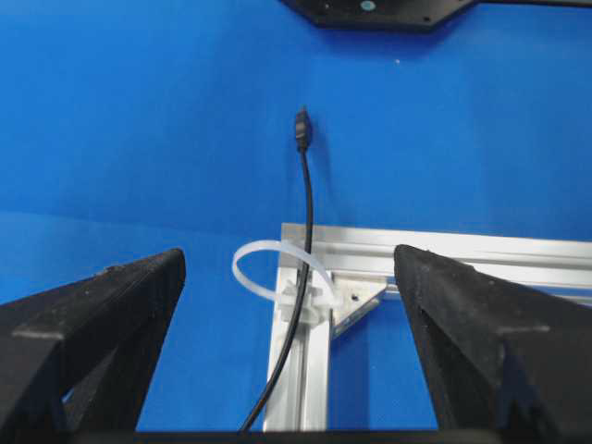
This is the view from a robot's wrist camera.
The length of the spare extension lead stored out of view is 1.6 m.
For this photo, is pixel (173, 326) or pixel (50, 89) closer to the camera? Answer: Pixel (173, 326).
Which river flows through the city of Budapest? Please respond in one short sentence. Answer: The Danube flows through Budapest.
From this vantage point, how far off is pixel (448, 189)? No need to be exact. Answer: Approximately 15 inches.
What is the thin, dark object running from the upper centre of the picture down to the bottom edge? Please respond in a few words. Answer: A black cable
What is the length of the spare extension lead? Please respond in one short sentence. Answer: The spare extension lead is 1.6 m long.
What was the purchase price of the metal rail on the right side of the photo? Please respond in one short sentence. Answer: The purchase price of the metal rail cannot be determined from the photo.
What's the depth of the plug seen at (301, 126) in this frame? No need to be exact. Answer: Approximately 15 inches.
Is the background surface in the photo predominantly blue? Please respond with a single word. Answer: Yes
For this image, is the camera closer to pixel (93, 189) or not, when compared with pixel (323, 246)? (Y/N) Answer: N.
